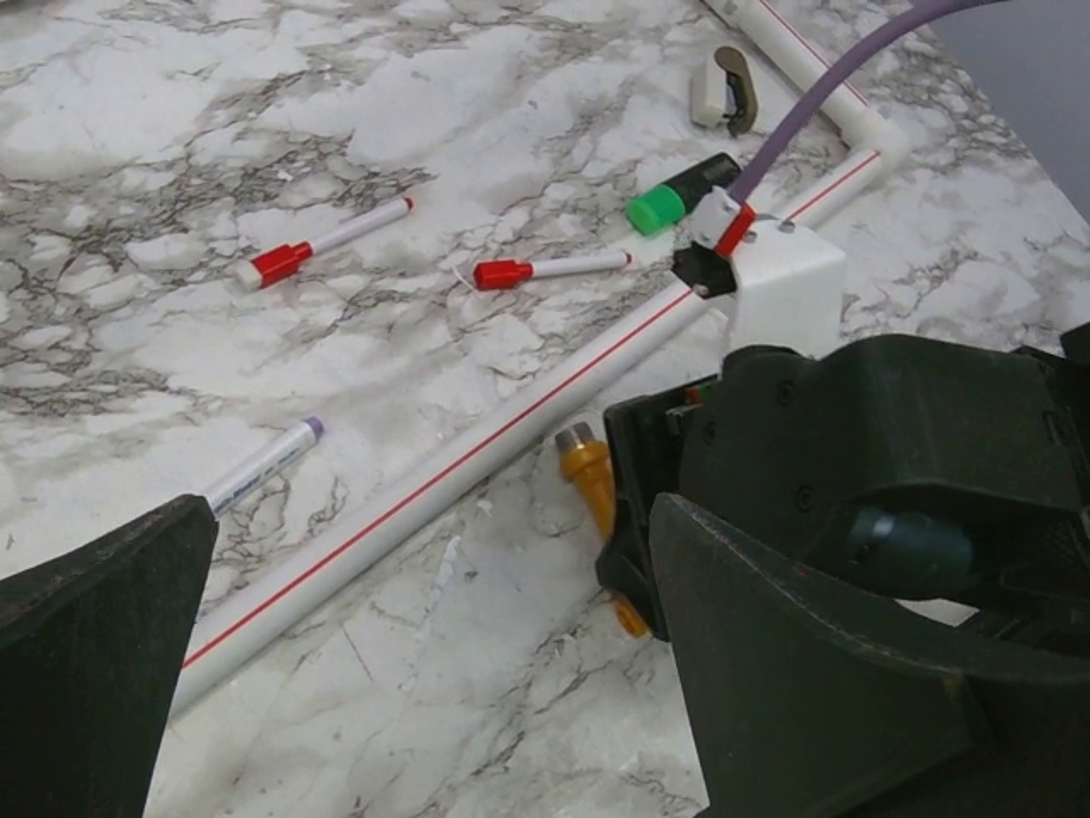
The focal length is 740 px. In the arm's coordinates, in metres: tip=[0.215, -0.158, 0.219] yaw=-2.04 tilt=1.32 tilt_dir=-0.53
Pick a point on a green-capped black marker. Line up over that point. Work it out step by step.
Green-capped black marker: pixel (656, 212)
Where the gripper would land: (324, 652)
Gap right in the image ≈ 0.187 m
Gap up in the image ≈ 0.275 m
Image right, in the arm's axes = (cos(yaw), sin(yaw)) = (cos(-2.04), sin(-2.04)) = (-0.452, -0.892)
Image up, in the arm's axes = (-sin(yaw), cos(yaw)) = (0.892, -0.452)
Move = gap right × image right + gap up × image up = 0.187 × (-0.452, -0.892) + 0.275 × (0.892, -0.452) = (0.161, -0.291) m
Goal = tip + move = (0.215, -0.158) + (0.161, -0.291) = (0.376, -0.449) m
Length of the move = √(0.161² + (-0.291)²) = 0.333 m
Lined up already (within 0.02 m)? 0.333 ≥ 0.02, so no
